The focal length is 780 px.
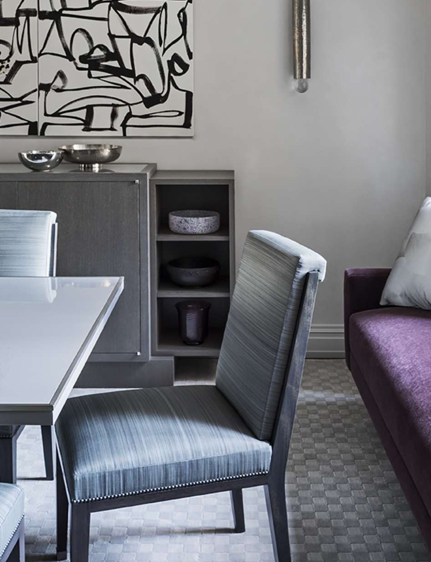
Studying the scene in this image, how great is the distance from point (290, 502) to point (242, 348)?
73 centimetres

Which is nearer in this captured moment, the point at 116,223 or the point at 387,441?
the point at 387,441

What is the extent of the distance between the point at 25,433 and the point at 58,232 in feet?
2.84

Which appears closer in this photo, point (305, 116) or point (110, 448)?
point (110, 448)

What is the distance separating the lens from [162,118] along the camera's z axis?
3793 mm

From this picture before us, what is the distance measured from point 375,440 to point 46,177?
173 centimetres

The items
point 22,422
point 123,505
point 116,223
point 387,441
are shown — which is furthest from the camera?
point 116,223

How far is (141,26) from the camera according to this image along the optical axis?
3.71m

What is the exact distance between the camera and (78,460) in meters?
1.84

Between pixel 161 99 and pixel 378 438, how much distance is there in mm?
1881

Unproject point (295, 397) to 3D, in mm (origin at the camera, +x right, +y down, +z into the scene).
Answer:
(196, 280, 1951)

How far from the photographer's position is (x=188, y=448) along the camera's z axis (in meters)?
1.88

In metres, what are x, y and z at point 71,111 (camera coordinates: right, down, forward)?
(-0.71, -0.83, 3.78)

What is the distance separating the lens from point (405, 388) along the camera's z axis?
2.26 meters

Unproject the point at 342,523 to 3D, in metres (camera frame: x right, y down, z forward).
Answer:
(0.38, 0.72, 2.43)

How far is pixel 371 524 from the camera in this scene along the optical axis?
7.94 feet

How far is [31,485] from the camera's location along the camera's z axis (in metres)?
2.67

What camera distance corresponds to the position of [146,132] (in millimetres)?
3808

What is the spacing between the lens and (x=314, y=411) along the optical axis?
329cm

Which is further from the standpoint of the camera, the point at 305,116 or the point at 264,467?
the point at 305,116

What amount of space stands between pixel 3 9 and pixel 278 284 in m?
2.51

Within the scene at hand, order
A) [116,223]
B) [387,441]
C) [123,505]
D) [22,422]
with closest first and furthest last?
1. [22,422]
2. [123,505]
3. [387,441]
4. [116,223]

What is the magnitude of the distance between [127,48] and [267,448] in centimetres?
243
